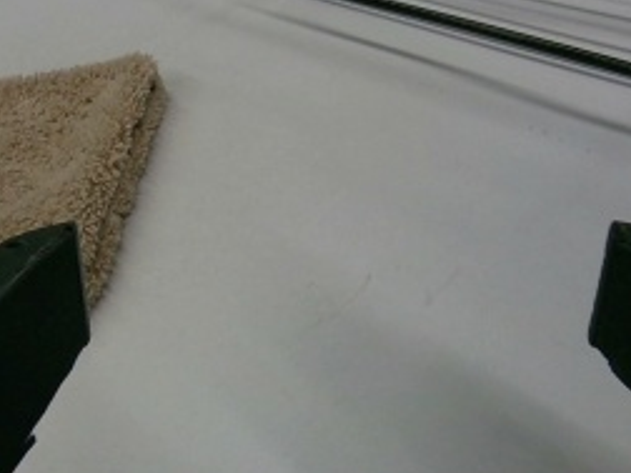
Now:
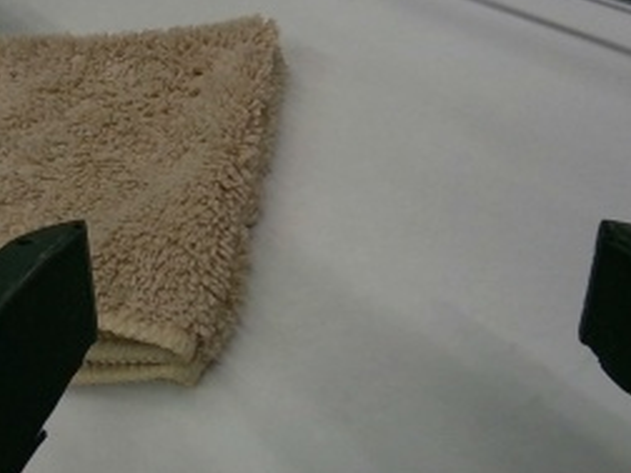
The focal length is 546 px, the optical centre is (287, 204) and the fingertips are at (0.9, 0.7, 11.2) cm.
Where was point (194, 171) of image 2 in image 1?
[72, 172]
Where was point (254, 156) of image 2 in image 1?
[123, 159]
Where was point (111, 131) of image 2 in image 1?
[15, 149]
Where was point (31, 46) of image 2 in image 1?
out of view
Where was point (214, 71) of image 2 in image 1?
[99, 97]
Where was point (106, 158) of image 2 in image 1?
[9, 170]
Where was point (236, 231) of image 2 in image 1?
[103, 215]
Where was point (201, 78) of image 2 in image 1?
[91, 104]
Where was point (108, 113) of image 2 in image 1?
[15, 136]
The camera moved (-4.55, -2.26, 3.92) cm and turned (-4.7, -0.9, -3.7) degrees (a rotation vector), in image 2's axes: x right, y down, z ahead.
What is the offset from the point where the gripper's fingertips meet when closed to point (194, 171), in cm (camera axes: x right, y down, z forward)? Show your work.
Match in image 1: (72, 172)
Lens distortion: small
Without the rotation = (72, 172) rotated by (4.7, 0.9, 3.7) degrees = (84, 113)
Shift in x = 84 - 194 = -110 px
Pixels from centre = 84 - 287 = -203 px
Depth = (focal length * move right - pixels from centre * move ahead) / shift = (546 * (-4.55) - (-203) * 3.92) / (-110) = (-2484.3 - (-795.76)) / (-110) = -1688.54 / (-110) = 15.4 cm
Right of the camera = (x - centre x) * depth / focal length = (194 - 287) * 15.4 / 546 = -2.6 cm
Down from the camera = (y - centre y) * depth / focal length = (171 - 204) * 15.4 / 546 = -0.9 cm
From the fingertips = (right, down, depth) - fingertips = (-2.6, -0.9, 15.4) - (0.9, 0.7, 11.2) = (-3.5, -1.6, 4.2) cm
Between the fingers? no
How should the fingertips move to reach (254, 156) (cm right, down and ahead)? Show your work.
Match in image 1: (123, 159)
Lens distortion: small
Without the rotation = (123, 159) rotated by (4.7, 0.9, 3.7) degrees = (135, 104)
Shift in x = 135 - 254 = -119 px
Pixels from centre = 135 - 287 = -152 px
Depth = (focal length * move right - pixels from centre * move ahead) / shift = (546 * (-4.55) - (-152) * 3.92) / (-119) = (-2484.3 - (-595.84)) / (-119) = -1888.46 / (-119) = 15.9 cm
Right of the camera = (x - centre x) * depth / focal length = (254 - 287) * 15.9 / 546 = -1.0 cm
Down from the camera = (y - centre y) * depth / focal length = (156 - 204) * 15.9 / 546 = -1.4 cm
From the fingertips = (right, down, depth) - fingertips = (-1.0, -1.4, 15.9) - (0.9, 0.7, 11.2) = (-1.9, -2.1, 4.7) cm
Between the fingers? no
